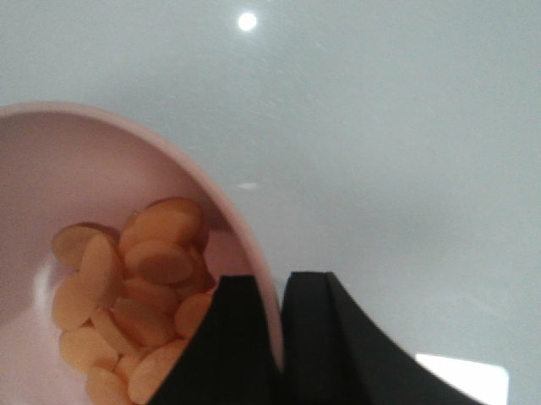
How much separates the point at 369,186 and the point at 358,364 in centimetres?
12.7

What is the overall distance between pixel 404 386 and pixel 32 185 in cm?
11.6

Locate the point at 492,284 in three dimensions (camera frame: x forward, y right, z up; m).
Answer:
(0.181, 0.096, -0.040)

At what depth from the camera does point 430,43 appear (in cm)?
19.2

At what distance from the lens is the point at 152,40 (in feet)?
0.729

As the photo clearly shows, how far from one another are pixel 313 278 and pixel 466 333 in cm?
11.0

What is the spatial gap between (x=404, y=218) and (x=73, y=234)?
0.136 m

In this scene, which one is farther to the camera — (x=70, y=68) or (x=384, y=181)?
(x=70, y=68)

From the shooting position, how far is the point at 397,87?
0.194 meters

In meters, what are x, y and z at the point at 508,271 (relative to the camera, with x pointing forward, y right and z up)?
(0.180, 0.103, -0.034)

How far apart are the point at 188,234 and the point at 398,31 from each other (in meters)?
0.139

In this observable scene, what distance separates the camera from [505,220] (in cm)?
18.1

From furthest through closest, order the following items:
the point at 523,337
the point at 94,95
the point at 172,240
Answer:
the point at 94,95, the point at 523,337, the point at 172,240

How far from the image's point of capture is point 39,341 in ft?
0.484

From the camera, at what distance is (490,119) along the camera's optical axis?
18.5 centimetres

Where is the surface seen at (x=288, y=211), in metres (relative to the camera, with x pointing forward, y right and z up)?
(0.201, 0.010, -0.009)

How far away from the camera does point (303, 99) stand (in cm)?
20.3

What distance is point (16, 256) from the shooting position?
5.58 inches

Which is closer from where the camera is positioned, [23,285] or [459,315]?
[23,285]

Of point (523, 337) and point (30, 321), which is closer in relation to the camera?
point (30, 321)

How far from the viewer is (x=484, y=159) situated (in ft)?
0.605

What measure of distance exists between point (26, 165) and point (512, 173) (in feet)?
0.610

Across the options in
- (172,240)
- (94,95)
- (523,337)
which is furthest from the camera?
(94,95)
